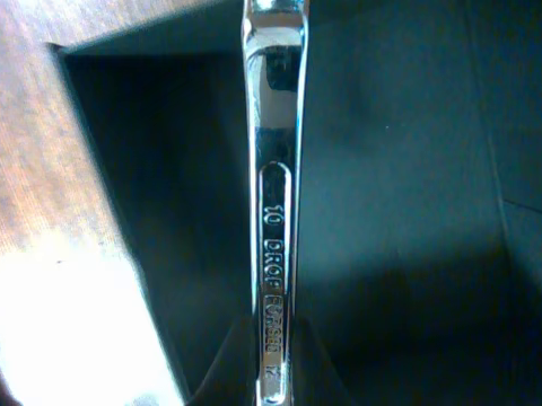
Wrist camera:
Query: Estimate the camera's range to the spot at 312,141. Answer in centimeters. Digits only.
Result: 21.1
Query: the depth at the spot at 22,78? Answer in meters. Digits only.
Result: 0.217
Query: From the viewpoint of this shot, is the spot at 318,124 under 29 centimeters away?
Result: Yes.
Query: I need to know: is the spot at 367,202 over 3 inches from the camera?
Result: Yes.
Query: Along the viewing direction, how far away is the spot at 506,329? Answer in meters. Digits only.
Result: 0.216
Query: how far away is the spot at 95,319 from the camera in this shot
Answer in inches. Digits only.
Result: 9.7
